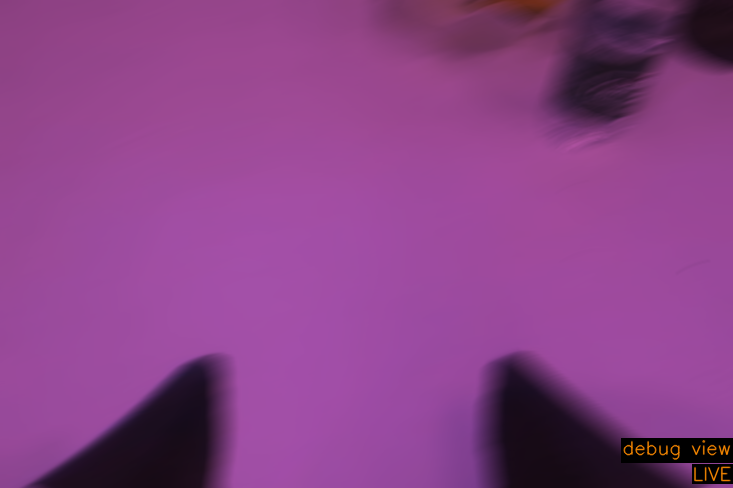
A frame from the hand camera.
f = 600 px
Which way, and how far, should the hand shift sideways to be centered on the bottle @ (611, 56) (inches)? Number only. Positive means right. +6.7
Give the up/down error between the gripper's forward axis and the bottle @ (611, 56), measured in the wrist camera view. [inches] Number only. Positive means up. +1.7
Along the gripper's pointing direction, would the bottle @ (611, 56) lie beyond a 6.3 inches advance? Yes
